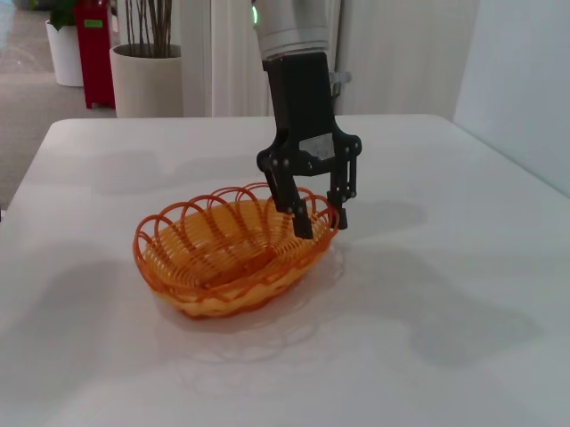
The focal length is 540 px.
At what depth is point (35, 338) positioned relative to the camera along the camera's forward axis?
36.2 cm

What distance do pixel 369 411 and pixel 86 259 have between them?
26.4 cm

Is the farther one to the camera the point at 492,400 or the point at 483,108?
the point at 483,108

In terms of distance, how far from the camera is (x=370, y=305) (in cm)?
41.0

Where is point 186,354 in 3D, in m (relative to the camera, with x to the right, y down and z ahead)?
(-0.068, 0.092, 0.354)

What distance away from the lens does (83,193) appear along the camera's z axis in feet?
1.84

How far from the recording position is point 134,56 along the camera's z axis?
2544mm

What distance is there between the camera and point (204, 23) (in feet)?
6.11

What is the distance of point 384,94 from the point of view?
4.218 feet

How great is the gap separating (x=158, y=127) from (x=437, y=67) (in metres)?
0.55

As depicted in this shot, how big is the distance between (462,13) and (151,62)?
1.70m

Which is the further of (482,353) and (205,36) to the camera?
(205,36)

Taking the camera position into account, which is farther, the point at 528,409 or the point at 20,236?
the point at 20,236

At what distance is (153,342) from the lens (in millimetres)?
363

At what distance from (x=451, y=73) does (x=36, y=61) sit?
394.6 centimetres

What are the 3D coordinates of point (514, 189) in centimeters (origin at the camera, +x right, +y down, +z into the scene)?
(25.5, -2.8, 61.9)

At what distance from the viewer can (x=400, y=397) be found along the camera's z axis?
1.079ft
